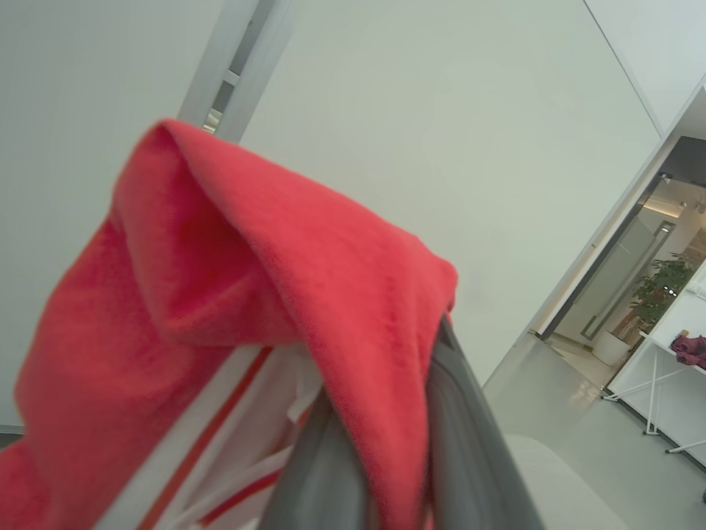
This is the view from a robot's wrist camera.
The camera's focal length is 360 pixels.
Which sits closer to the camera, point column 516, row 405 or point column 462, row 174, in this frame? Point column 462, row 174.
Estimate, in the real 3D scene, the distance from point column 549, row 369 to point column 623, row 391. Roughly 764 millimeters.
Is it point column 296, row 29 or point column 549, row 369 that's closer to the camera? Point column 296, row 29.
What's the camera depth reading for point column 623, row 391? Roughly 3246 millimeters.
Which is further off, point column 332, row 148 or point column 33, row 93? Point column 332, row 148.
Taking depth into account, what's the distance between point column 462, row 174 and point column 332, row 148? Roughly 294 millimeters.
